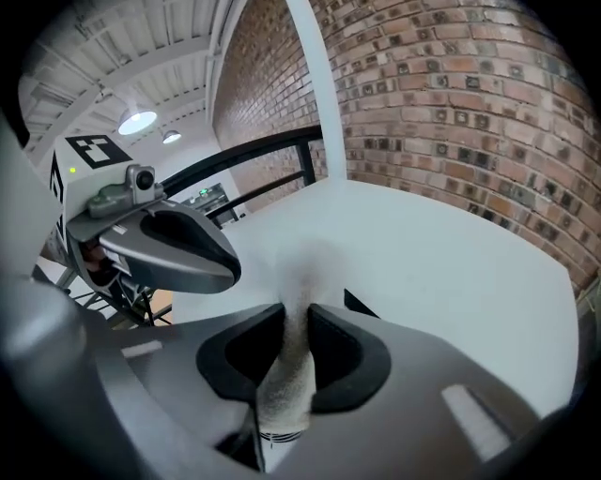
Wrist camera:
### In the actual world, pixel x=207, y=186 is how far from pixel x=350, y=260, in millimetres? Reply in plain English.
The straight-line distance between pixel x=207, y=186 and pixel x=350, y=260 is 4308 millimetres.

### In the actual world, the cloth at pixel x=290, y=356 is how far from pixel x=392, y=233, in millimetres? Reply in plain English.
The straight-line distance between the cloth at pixel x=290, y=356 and pixel x=392, y=233 is 239 millimetres.

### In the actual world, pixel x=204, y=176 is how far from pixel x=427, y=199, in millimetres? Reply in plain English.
The straight-line distance between pixel x=204, y=176 and pixel x=427, y=199 is 735 millimetres.

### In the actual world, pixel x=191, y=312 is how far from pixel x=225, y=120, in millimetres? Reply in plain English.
The straight-line distance between pixel x=191, y=312 and pixel x=225, y=120 is 3071 millimetres.

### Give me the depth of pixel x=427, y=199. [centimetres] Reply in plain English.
Pixel x=427, y=199 appears at a camera distance of 27.9 centimetres.

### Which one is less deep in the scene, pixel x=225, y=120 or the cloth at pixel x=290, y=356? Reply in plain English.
Between pixel x=225, y=120 and the cloth at pixel x=290, y=356, the lens is nearest to the cloth at pixel x=290, y=356.

